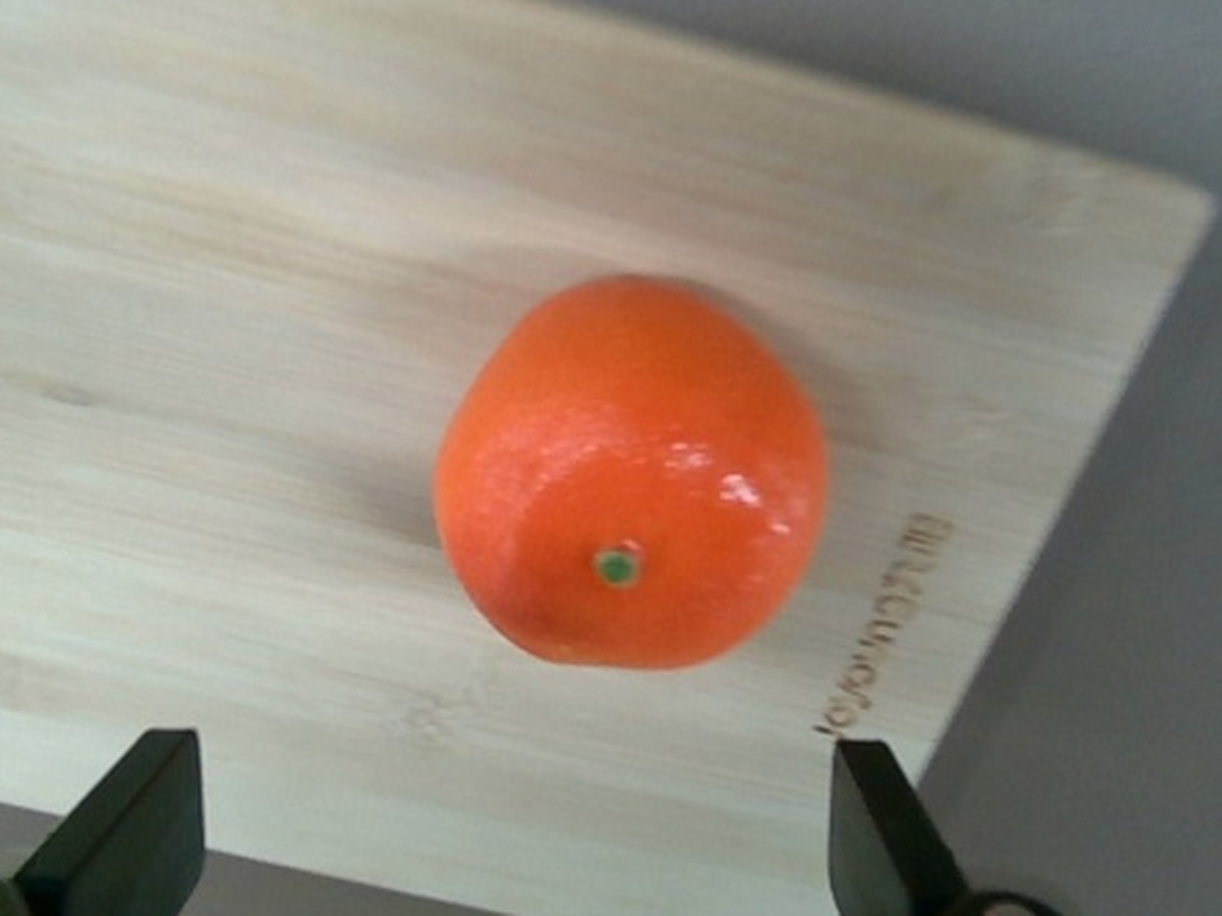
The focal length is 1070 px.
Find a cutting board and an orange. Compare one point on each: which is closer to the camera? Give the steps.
Cutting board: pixel (255, 175), depth ≈ 21.7 cm
Orange: pixel (635, 451), depth ≈ 18.4 cm
Compare the depths: 18.4 < 21.7
Closer to the camera: orange
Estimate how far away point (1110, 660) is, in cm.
27.5
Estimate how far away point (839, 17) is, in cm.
21.4
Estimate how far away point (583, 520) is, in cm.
18.9
